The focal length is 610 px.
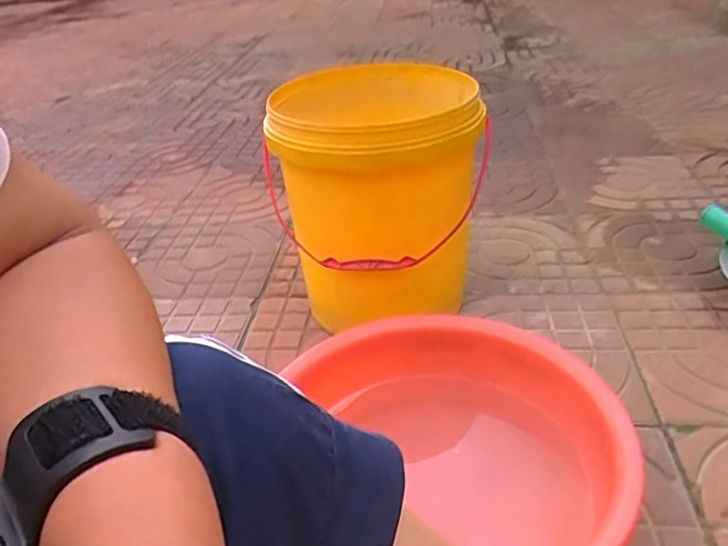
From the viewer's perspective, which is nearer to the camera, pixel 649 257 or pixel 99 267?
pixel 99 267

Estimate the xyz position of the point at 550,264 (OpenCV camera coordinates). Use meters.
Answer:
(0.314, -0.014, 1.025)

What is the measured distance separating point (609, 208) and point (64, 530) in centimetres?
114.3

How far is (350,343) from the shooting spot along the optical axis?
799mm

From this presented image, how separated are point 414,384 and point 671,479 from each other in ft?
1.017

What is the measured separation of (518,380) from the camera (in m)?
0.727

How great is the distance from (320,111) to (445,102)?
0.189 m

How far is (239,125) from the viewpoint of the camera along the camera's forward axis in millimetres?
1919

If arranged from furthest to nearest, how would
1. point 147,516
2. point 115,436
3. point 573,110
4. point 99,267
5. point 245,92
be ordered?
point 245,92 > point 573,110 > point 99,267 > point 115,436 > point 147,516

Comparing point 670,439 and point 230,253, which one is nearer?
point 670,439

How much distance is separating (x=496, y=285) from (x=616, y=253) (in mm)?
220

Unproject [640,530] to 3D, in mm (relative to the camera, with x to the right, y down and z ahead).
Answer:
(284, 266, 627)

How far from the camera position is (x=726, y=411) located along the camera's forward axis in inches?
29.23

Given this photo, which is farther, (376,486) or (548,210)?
(548,210)

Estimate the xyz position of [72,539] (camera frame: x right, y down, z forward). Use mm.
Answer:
(-70, 64, 146)

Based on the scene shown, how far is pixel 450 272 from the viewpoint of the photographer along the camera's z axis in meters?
0.866

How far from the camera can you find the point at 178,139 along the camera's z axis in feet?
5.997

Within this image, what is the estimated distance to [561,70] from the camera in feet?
5.568

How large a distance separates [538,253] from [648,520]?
1.707ft

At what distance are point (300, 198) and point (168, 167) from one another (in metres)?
0.984

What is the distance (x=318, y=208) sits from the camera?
82.0 cm

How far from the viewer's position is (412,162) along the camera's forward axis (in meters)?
0.743

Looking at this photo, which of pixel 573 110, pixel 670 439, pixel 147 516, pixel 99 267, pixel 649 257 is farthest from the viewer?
pixel 573 110
